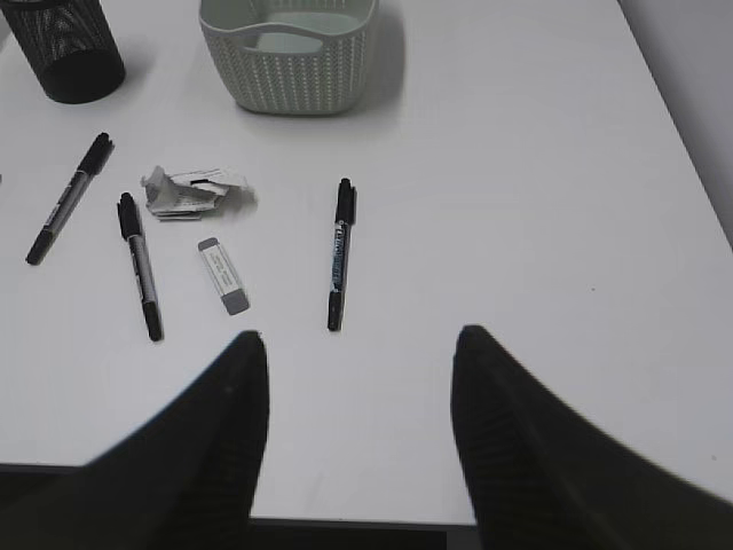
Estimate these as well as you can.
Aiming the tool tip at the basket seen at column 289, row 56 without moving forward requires 5.2 cm to the left and 3.0 cm up.
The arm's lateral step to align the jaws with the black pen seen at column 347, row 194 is 0.7 cm to the left.
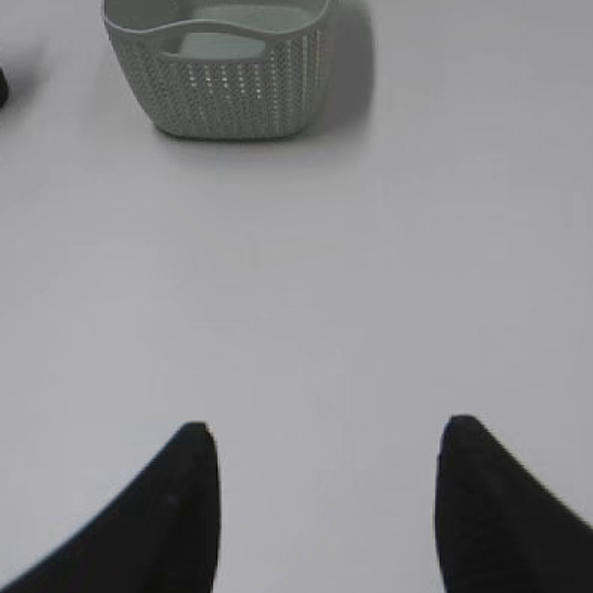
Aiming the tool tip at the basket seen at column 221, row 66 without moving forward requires 6.1 cm to the left and 3.0 cm up.
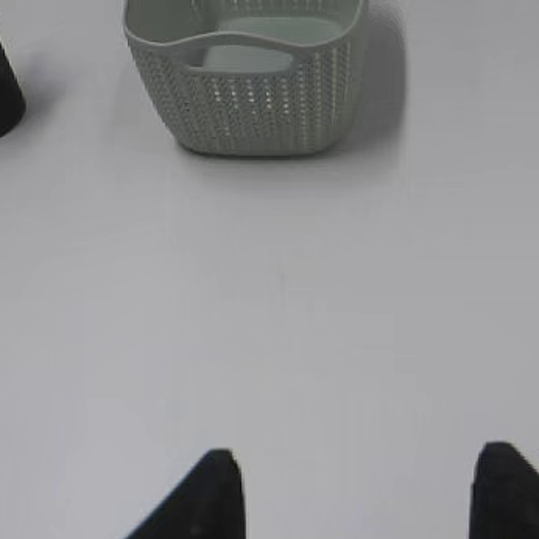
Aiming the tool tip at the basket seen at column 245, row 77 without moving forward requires 6.1 cm to the left and 3.0 cm up.
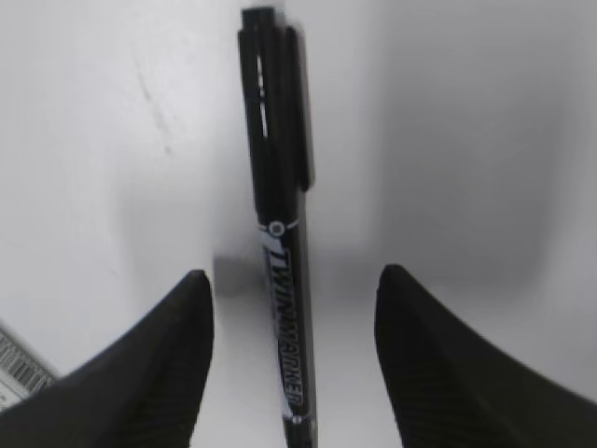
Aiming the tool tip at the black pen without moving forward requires 0.5 cm to the left and 6.1 cm up.
